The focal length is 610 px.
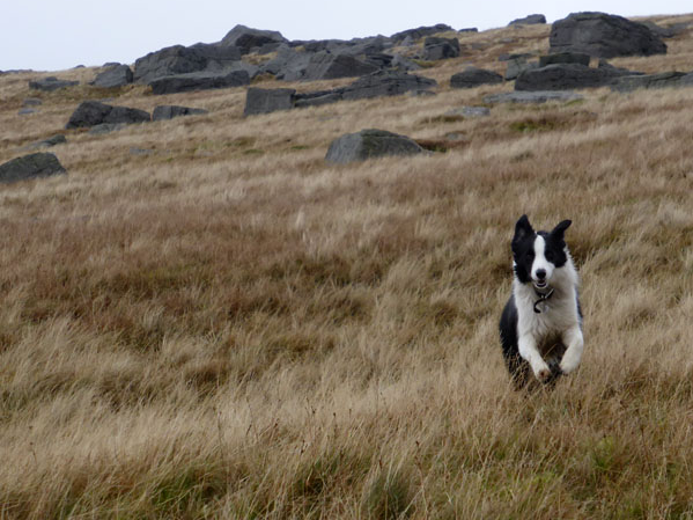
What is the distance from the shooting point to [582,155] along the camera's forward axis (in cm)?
1292

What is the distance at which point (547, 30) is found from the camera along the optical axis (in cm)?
7605

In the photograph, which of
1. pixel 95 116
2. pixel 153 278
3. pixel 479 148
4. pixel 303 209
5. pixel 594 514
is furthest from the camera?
pixel 95 116

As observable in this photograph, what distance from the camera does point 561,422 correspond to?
310 centimetres

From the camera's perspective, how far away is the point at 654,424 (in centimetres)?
301

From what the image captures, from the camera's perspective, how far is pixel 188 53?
67630 millimetres

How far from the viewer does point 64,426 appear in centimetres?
399

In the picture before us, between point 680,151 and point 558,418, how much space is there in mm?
10945

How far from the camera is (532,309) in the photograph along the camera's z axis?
148 inches

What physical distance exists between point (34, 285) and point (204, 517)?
5.54 m

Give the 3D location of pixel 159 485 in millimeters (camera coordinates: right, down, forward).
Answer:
(-826, 997, 2700)

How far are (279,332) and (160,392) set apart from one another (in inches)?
56.0

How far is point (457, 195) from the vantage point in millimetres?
10908

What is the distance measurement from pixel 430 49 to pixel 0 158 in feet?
160

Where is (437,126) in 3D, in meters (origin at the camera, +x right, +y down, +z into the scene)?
(3.44, -5.00, 22.66)

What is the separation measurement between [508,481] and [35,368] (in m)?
4.11

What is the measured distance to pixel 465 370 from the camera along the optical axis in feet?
14.8

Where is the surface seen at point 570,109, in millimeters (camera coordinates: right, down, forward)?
(8287, -5549, 22065)

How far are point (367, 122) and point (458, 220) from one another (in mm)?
18641

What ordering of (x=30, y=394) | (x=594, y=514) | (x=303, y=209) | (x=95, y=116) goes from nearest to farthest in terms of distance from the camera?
(x=594, y=514), (x=30, y=394), (x=303, y=209), (x=95, y=116)

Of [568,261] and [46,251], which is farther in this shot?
[46,251]

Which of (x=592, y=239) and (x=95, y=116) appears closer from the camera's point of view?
(x=592, y=239)
